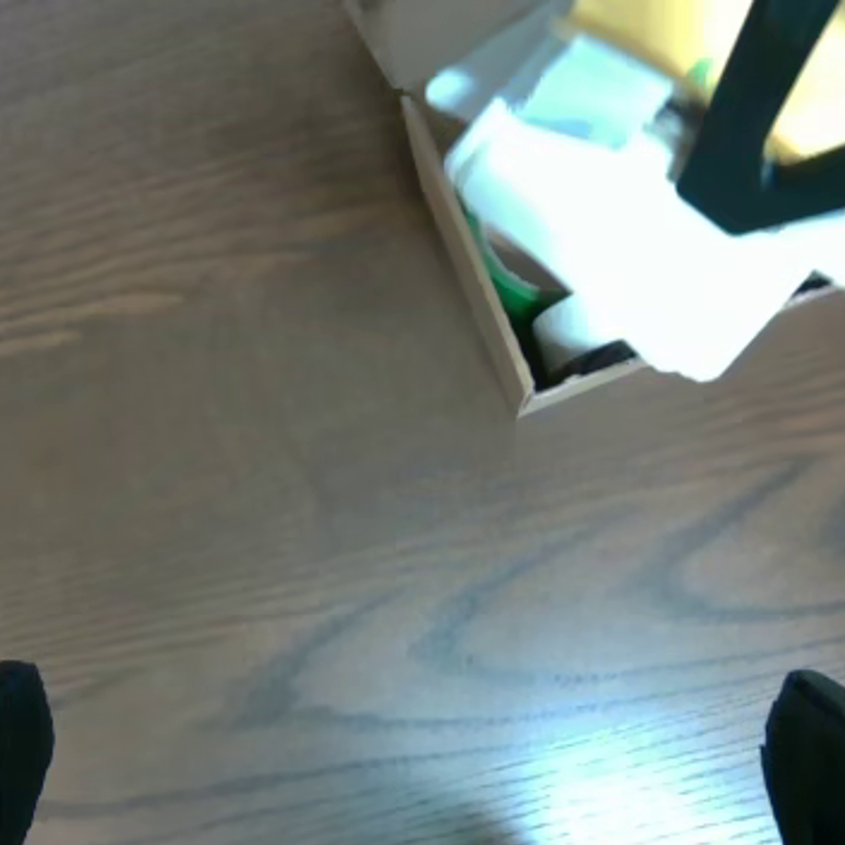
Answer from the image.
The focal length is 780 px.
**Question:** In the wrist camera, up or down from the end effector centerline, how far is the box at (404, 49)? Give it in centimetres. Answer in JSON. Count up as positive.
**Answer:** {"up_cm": 7.4}

